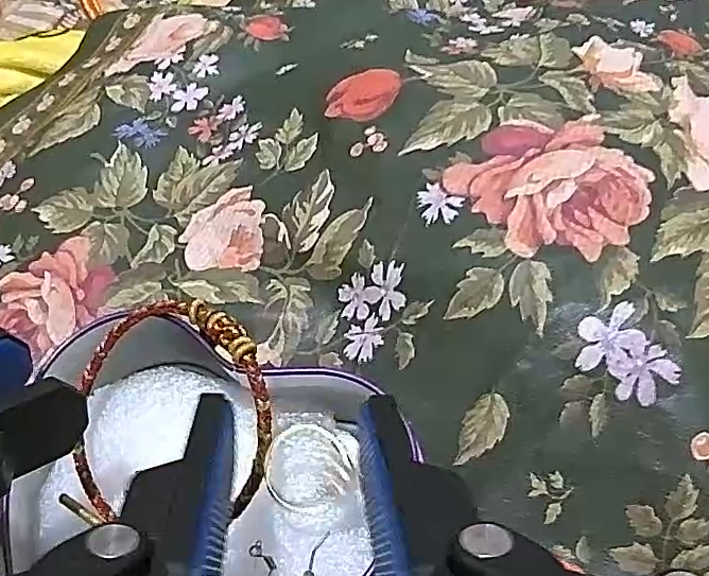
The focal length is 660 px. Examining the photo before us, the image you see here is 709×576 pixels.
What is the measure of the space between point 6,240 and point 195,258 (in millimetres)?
82

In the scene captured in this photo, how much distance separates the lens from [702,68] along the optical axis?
0.223m

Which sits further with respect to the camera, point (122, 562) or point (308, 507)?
point (308, 507)

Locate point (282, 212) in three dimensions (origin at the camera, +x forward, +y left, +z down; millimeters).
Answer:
(215, 23, -25)

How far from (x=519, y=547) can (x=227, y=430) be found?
2.08 inches

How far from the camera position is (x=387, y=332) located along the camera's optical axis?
18.4 centimetres

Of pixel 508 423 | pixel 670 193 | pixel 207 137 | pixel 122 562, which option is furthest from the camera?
pixel 207 137

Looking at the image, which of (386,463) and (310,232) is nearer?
(386,463)

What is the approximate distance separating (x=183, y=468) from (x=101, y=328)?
80 millimetres

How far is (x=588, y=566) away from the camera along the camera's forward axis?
0.478 feet

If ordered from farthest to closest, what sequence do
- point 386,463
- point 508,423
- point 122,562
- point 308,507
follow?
point 508,423, point 308,507, point 386,463, point 122,562

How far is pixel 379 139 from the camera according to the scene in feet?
0.698

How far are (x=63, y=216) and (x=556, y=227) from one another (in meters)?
0.173

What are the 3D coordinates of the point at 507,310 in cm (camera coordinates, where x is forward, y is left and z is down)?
(16.9, -4.0, 0.6)

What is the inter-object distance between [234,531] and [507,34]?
215 mm

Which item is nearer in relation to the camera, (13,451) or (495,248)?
(13,451)

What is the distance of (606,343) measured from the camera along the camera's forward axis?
15.7 centimetres

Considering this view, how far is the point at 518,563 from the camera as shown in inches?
3.03

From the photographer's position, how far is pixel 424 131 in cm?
21.0

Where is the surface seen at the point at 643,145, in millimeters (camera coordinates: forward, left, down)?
(195, -95, -45)

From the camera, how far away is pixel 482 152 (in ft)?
0.652

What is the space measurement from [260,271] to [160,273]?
33mm

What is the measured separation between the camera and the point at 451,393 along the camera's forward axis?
0.169 metres
